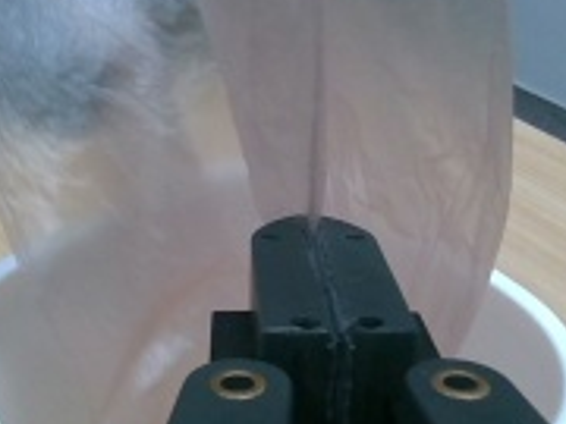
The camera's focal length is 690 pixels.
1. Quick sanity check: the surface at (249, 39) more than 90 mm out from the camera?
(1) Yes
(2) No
1
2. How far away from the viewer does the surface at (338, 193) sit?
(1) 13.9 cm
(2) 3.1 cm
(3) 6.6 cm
1
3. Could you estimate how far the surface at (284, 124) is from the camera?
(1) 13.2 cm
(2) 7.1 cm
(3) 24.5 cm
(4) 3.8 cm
1
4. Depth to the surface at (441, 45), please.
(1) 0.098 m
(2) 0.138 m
2
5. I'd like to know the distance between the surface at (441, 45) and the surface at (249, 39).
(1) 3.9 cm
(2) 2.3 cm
1
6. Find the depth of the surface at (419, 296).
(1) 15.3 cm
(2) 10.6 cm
1
